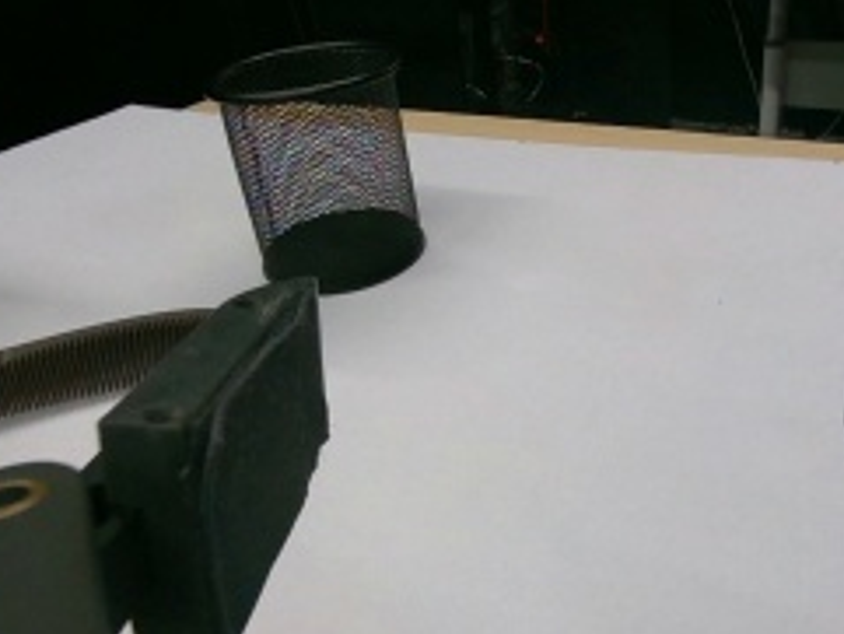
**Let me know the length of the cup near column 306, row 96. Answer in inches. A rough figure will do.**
5 in.

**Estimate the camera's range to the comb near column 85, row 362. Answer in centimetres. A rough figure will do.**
32 cm.

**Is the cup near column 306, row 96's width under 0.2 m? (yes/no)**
Yes.

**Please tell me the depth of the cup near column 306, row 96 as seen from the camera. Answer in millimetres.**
310 mm.

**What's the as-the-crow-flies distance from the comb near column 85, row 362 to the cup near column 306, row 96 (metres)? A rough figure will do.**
0.14 m.

